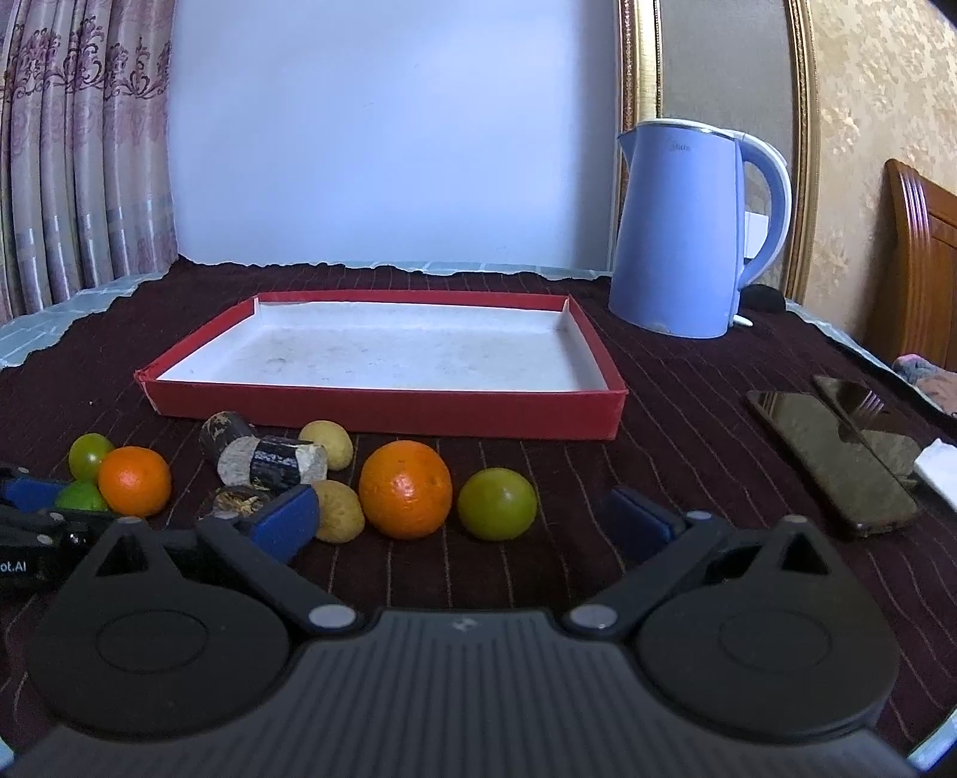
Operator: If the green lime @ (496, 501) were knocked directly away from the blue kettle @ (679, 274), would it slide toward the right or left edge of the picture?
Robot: Left.
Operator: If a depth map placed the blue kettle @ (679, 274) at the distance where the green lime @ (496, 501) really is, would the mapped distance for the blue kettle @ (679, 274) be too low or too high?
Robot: Too low.
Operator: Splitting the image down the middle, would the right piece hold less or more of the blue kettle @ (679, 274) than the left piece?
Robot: More.
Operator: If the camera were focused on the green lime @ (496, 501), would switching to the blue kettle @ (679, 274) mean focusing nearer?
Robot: No.
